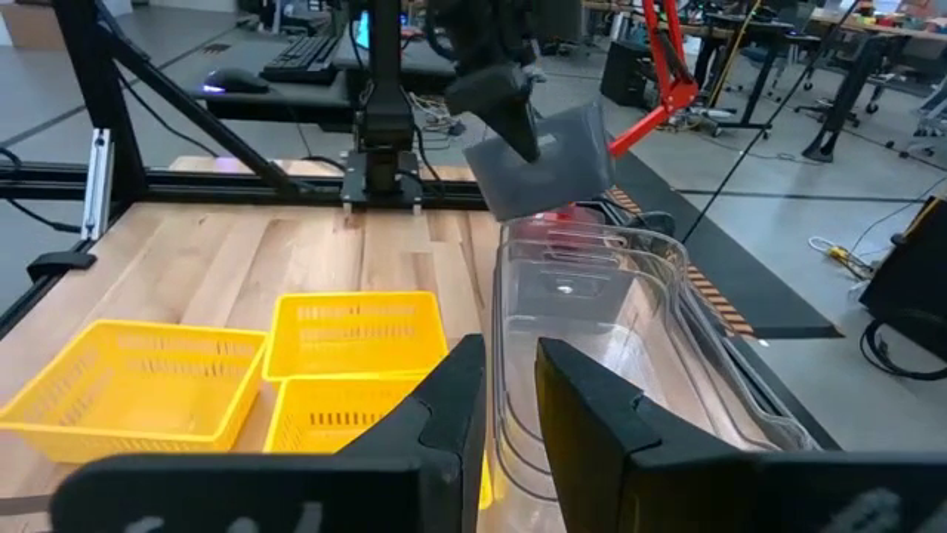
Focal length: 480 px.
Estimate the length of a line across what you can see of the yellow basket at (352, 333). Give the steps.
True size ≈ 15.6 cm
Edge pixels: (271, 338), (442, 330)
Apparent size = √((442 - 271)² + (338 - 330)²) = 171 px
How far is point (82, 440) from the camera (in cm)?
32.5
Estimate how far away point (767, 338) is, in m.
1.910
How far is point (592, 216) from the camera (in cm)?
73.8
